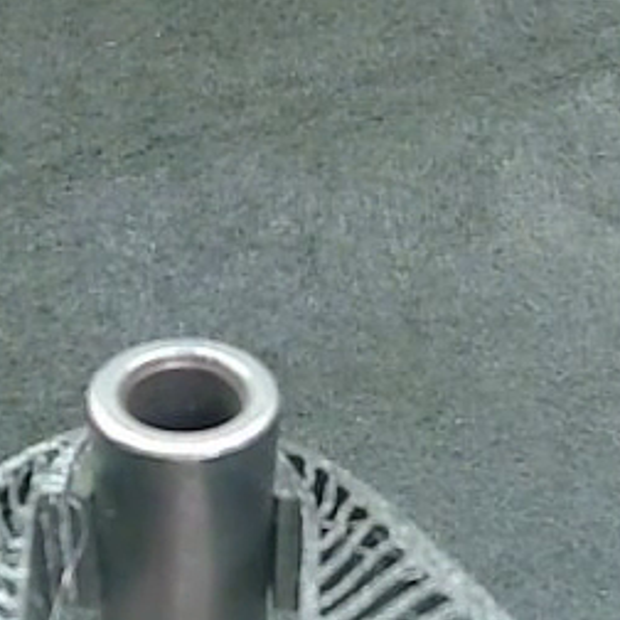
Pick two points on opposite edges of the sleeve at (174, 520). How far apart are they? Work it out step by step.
True span: about 2.0 cm
Edges: (89, 526), (278, 514)
Span in the image = sqrt((278 - 89)^2 + (526 - 514)^2) = 189 px
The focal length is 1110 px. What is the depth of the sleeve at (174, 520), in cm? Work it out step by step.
Depth = focal length * true span / span in the image = 1110 * 2.0 / 189 = 11.7 cm
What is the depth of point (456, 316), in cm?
19.4
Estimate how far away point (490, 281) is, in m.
0.196
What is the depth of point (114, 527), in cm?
11.4
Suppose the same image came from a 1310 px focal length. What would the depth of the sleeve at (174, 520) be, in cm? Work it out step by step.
Depth = focal length * true span / span in the image = 1310 * 2.0 / 189 = 13.9 cm
